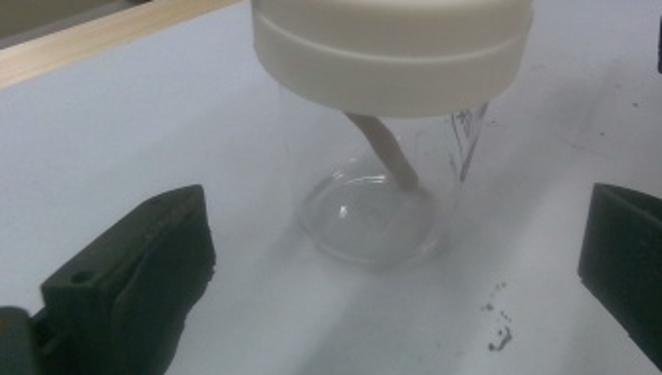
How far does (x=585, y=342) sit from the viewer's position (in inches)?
6.13

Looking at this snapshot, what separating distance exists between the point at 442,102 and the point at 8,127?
0.246 meters

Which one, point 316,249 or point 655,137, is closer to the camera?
point 316,249

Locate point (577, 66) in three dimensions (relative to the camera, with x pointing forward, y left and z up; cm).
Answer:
(29.2, -17.4, 8.5)

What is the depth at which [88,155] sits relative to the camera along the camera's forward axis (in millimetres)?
228

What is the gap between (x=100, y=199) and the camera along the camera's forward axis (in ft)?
0.677

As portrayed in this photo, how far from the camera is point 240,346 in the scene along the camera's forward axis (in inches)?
6.19

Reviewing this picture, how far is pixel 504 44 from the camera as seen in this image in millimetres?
106

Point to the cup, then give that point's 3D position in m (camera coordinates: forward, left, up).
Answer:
[393, 207], at (0.201, -0.030, -0.009)

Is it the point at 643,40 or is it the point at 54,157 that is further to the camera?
the point at 643,40

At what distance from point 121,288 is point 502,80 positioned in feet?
0.333

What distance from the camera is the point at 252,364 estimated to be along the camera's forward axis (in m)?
0.153

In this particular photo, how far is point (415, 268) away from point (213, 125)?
0.138 meters

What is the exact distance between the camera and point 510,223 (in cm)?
19.5

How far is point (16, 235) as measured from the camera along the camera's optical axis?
192 millimetres

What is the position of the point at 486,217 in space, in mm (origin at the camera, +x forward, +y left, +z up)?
(198, -73, -14)

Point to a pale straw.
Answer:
(383, 149)

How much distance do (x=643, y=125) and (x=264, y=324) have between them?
243 mm

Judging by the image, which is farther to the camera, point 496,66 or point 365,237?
point 365,237
